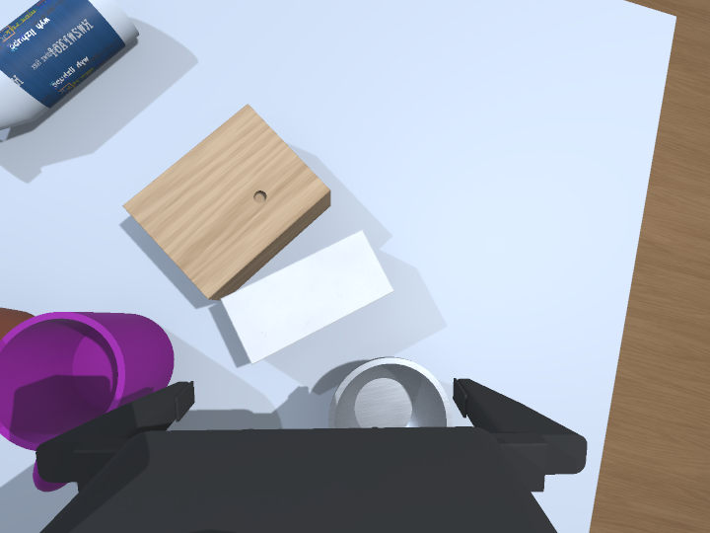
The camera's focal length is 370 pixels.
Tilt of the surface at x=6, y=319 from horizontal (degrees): 82
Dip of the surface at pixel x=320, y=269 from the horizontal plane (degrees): 0
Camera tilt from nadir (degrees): 8
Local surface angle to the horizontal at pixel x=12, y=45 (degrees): 10
